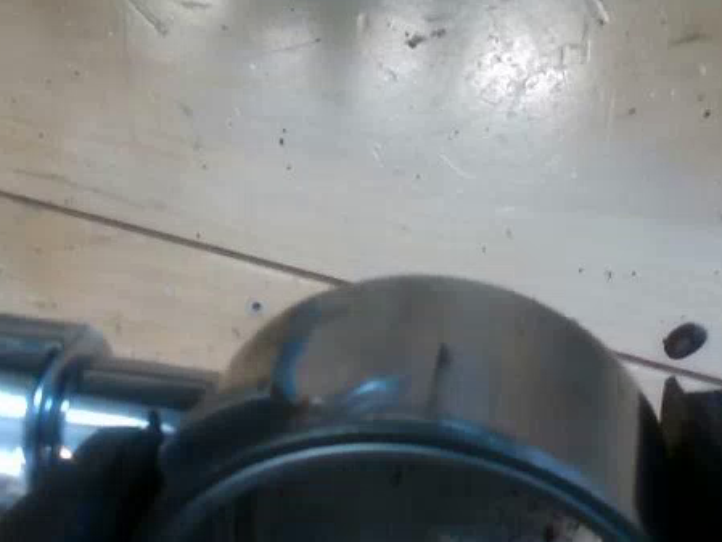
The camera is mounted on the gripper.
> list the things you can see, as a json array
["round shiny metal object with a curved rim", "shiny metal cylindrical part", "pale scuffed surface", "small dark oval thing", "dark specks", "dark shapes at the bottom edges"]
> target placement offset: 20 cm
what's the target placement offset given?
the target placement offset is 20 cm.
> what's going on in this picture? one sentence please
a close-up of a shiny, round metal object with a curved rim over a pale, scuffed surface with a dark line running across it and small dark specks scattered around.
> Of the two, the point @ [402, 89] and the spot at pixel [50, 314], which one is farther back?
the spot at pixel [50, 314]
